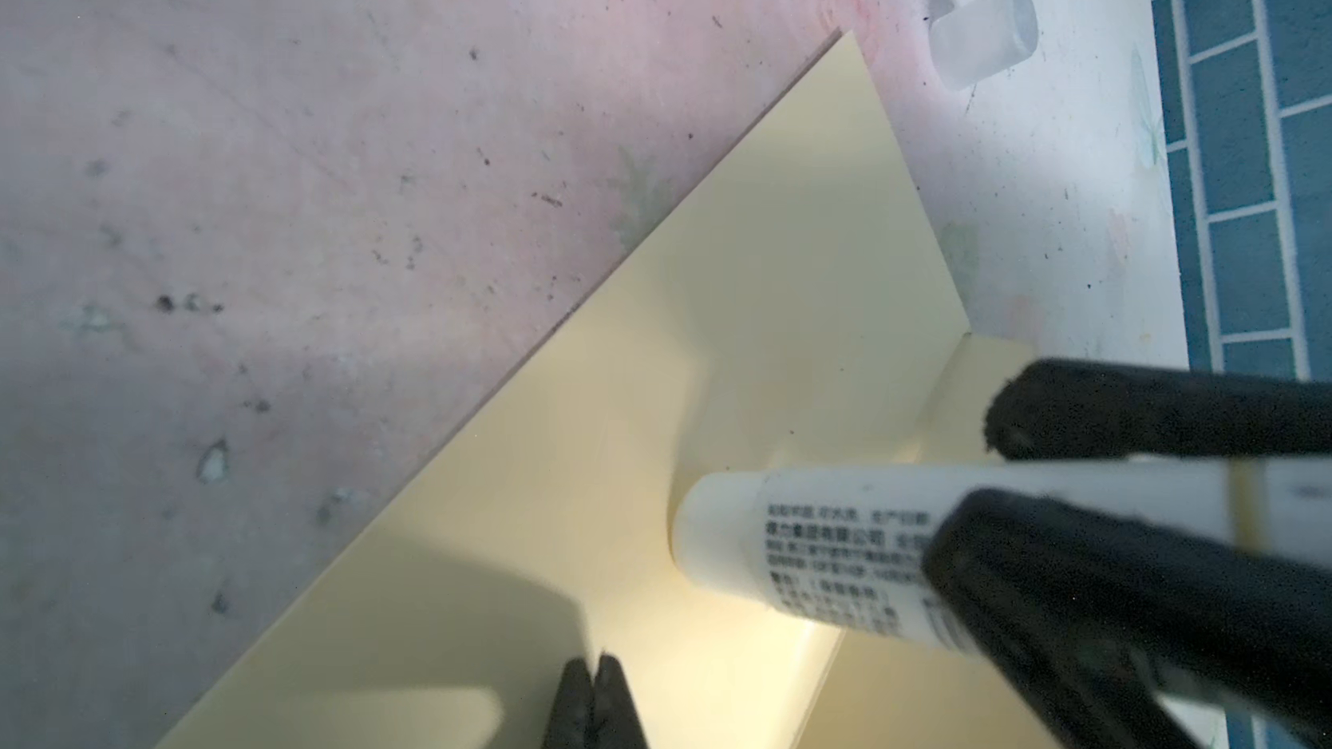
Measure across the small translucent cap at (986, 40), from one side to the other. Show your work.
Physical span ~ 2.5 cm
Edges: (968, 2), (1001, 70)
Span in pixels = sqrt((1001 - 968)**2 + (70 - 2)**2) = 76 px
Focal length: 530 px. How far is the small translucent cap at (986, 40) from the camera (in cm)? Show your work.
Depth = focal length * physical span / span in pixels = 530 * 2.5 / 76 = 17.4 cm
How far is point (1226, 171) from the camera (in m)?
0.434
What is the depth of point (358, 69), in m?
0.086
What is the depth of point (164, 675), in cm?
6.8
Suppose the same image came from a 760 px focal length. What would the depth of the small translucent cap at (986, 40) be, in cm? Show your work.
Depth = focal length * physical span / span in pixels = 760 * 2.5 / 76 = 25.0 cm
